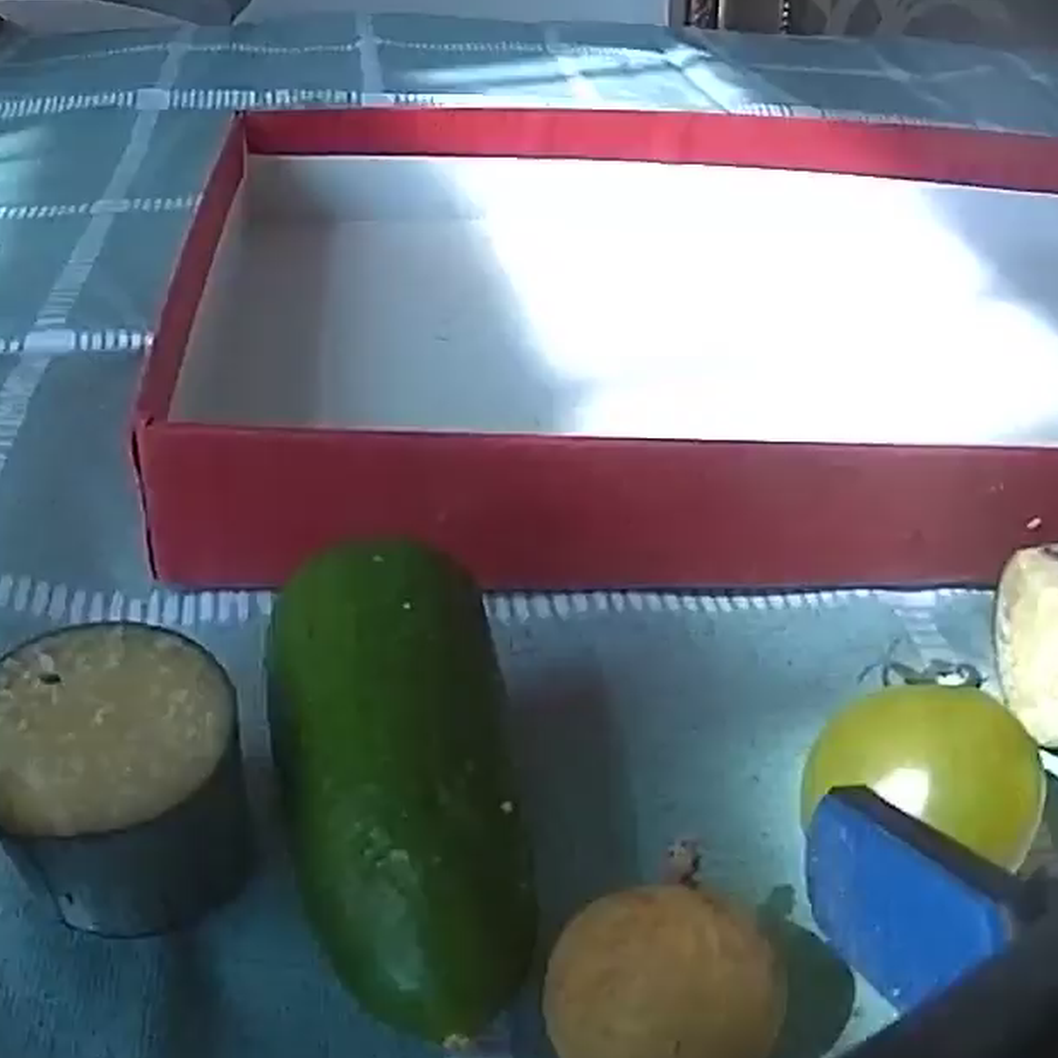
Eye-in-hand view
[request] Reading this image like a line of Arabic text, which would you reach first, the green tomato near x=945, y=754 or the cucumber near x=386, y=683? Return JSON.
[reply] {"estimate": "the green tomato"}
[request] Suppose the cucumber and the green tomato near x=945, y=754 swapped spots. In the image, which side of the cucumber would the green tomato near x=945, y=754 then be on: right or left? Return JSON.
[reply] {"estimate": "left"}
